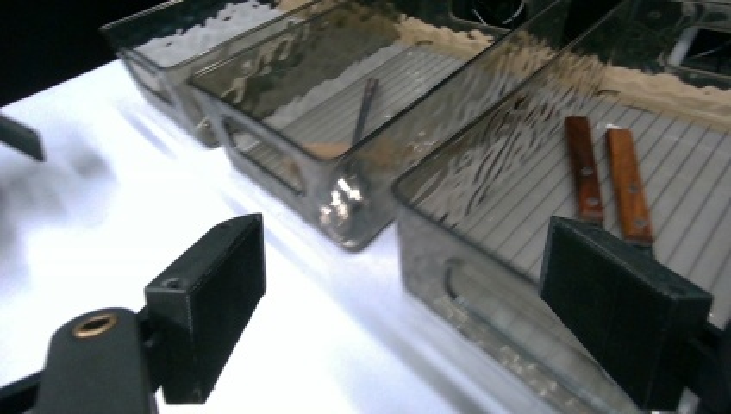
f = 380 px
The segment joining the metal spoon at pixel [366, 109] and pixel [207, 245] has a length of 10.8 inches.
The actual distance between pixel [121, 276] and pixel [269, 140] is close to 5.6 inches.
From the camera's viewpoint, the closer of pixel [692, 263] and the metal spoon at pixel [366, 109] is pixel [692, 263].
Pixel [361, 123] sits 12.7 inches from the camera.
